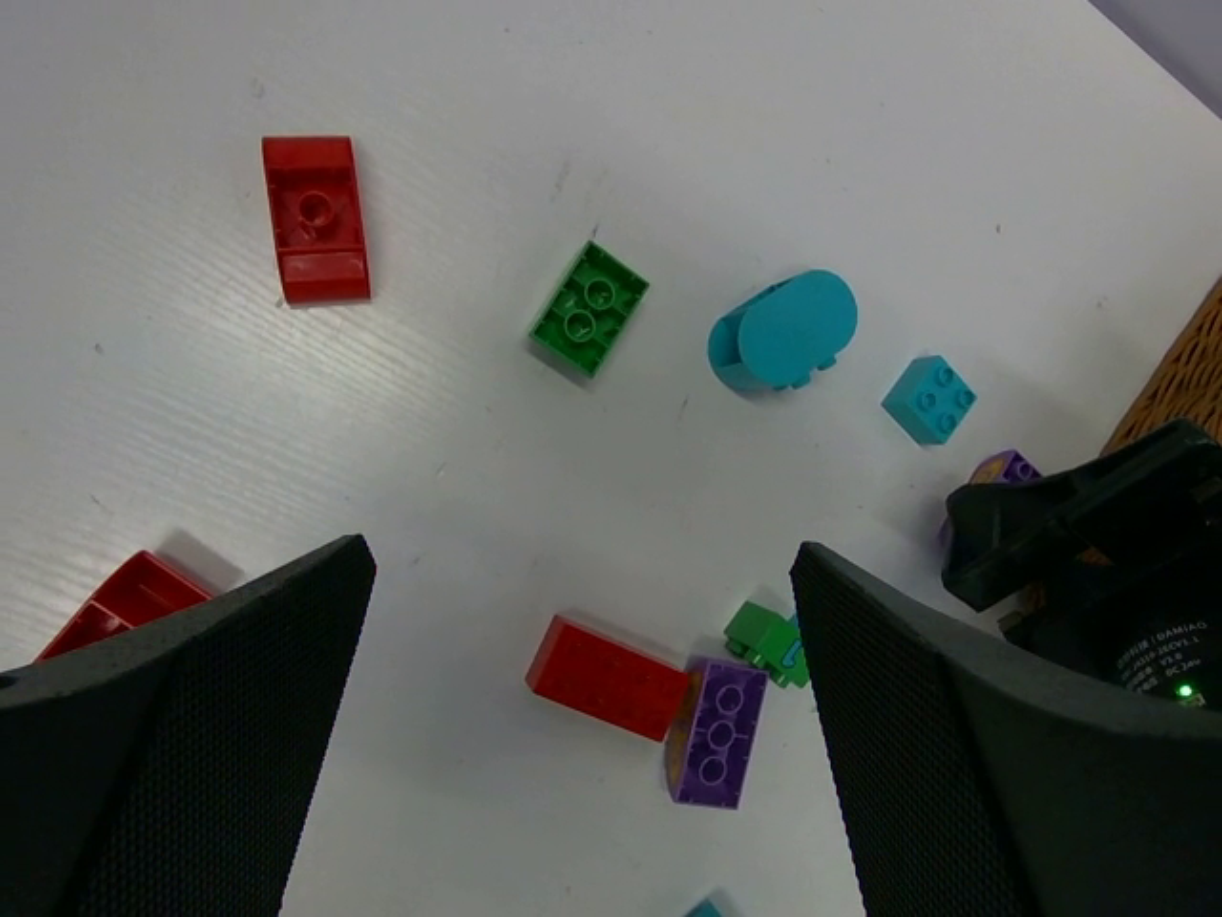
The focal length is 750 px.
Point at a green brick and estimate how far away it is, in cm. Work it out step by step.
Location: (589, 308)
Edge pixels: (558, 360), (619, 261)
Span in the image = sqrt((619 - 558)^2 + (360 - 261)^2) = 116 px
Actual span ≈ 4.9 cm
Depth = focal length * actual span / span in the image = 750 * 4.9 / 116 = 31.7 cm
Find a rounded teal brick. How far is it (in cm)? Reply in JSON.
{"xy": [783, 331], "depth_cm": 31.8}
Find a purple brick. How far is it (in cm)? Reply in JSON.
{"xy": [724, 730], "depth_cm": 33.0}
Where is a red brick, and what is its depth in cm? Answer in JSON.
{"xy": [611, 673], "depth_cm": 31.3}
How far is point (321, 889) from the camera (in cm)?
29.7
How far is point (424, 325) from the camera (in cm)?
30.4
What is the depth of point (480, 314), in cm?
31.1
